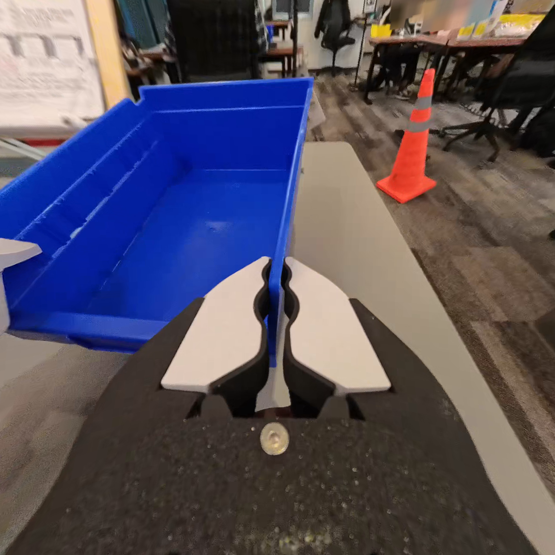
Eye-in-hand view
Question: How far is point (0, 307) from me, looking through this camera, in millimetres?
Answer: roughly 149 millimetres

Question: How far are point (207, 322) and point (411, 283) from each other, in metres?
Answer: roughly 0.28 metres

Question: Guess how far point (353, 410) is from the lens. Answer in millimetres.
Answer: roughly 60 millimetres

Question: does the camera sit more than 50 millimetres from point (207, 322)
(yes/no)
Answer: yes

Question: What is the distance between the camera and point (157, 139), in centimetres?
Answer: roughly 30 centimetres

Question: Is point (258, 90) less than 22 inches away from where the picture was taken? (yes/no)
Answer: yes

